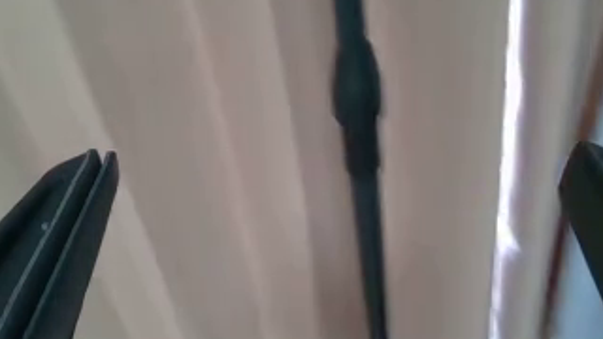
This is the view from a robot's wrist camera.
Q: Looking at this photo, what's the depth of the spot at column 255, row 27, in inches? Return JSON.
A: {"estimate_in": 21}
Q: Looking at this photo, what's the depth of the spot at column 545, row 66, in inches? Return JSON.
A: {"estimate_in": 21}
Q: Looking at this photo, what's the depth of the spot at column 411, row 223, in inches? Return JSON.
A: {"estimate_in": 28}
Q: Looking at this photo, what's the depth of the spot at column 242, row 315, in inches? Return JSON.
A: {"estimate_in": 31}
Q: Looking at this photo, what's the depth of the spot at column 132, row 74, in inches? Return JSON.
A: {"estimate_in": 22}
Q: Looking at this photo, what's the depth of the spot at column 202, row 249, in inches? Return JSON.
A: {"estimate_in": 28}
